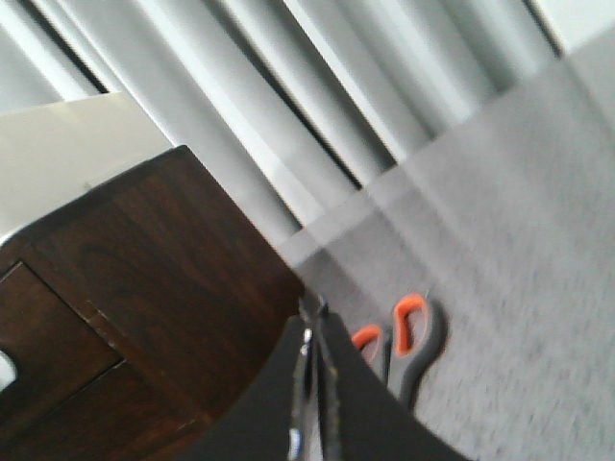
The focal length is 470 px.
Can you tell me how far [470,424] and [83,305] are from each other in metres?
0.208

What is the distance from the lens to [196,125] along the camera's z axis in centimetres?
71.3

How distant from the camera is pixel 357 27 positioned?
66.3 centimetres

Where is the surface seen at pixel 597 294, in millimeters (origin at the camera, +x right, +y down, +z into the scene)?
(149, 38, 243)

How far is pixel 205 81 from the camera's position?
2.265 feet

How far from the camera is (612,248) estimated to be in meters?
0.263

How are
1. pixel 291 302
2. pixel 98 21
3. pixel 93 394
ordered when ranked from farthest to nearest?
pixel 98 21, pixel 291 302, pixel 93 394

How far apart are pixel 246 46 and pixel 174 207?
402mm

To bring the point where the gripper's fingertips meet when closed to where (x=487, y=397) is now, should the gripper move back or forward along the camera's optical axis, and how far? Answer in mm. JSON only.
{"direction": "forward", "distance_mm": 120}

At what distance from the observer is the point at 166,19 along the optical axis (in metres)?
0.657

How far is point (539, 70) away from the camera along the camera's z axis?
649 mm

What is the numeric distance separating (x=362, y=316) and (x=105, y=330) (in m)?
0.203

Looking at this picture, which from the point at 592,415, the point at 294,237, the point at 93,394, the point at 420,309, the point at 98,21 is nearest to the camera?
the point at 592,415

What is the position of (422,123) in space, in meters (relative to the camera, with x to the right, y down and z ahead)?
(0.178, -0.145, 0.714)

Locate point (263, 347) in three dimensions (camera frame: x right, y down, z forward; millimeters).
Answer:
(-33, 104, 387)

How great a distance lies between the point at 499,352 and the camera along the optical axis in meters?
0.255

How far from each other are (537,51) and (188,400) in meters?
0.626

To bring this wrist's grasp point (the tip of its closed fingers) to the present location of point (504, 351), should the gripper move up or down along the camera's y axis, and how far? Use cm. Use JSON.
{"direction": "down", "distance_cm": 3.8}

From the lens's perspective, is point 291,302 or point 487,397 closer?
point 487,397

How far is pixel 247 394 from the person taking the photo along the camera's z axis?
79 millimetres

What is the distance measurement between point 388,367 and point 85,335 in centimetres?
18.0

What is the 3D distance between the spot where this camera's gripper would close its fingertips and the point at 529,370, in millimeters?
163

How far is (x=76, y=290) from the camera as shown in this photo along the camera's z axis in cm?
25.3

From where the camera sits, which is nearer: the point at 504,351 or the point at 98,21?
the point at 504,351

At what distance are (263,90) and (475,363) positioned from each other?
0.541 m

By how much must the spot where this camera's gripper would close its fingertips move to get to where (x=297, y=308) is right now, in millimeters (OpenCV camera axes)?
(-10, 59, 366)

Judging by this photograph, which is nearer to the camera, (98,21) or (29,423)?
(29,423)
